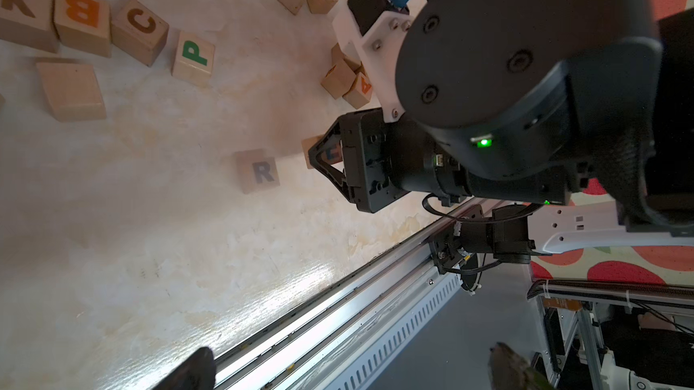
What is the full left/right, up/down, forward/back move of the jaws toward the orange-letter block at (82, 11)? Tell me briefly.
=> The fingertips need to go 196 millimeters left, 117 millimeters up and 177 millimeters forward.
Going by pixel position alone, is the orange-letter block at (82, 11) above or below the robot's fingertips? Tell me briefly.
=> The orange-letter block at (82, 11) appears above the robot's fingertips in the shot.
